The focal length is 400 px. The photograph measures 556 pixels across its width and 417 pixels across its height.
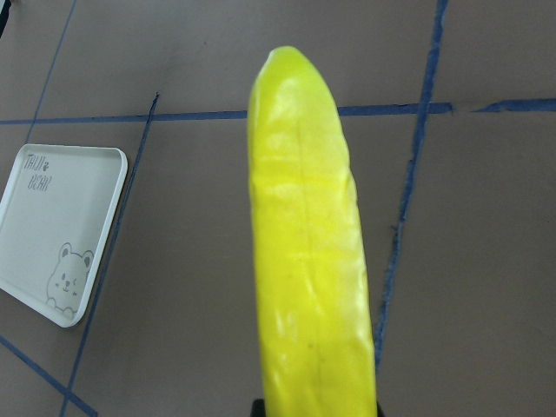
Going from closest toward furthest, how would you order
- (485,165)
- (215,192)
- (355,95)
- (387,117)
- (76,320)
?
(485,165) → (387,117) → (355,95) → (215,192) → (76,320)

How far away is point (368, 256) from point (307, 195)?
9.39 inches

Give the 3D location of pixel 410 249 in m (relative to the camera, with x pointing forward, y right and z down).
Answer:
(0.332, 0.108, 0.035)

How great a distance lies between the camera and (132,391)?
1.549ft

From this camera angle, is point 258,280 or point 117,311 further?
point 117,311

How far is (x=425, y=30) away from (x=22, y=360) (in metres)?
0.720

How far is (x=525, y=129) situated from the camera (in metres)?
0.305

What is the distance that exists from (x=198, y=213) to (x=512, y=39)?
359mm

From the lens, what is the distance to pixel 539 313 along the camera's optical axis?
0.272 metres

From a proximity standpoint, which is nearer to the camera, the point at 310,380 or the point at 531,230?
the point at 310,380

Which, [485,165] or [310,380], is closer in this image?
[310,380]

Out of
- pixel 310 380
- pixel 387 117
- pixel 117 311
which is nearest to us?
pixel 310 380

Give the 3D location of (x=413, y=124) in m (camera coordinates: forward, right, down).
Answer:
(0.357, 0.119, -0.074)

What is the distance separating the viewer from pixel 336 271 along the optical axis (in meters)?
0.122

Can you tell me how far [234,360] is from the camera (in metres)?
0.402

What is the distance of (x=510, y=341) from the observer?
27.7 centimetres

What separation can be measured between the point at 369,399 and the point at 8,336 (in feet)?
2.459

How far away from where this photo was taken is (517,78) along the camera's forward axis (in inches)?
12.51

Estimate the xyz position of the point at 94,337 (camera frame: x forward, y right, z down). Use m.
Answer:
(0.539, -0.248, 0.175)

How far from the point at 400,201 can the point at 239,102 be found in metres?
0.246

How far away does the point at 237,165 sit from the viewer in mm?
468

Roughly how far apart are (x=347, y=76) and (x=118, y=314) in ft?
1.332

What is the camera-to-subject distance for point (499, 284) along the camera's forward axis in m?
0.290
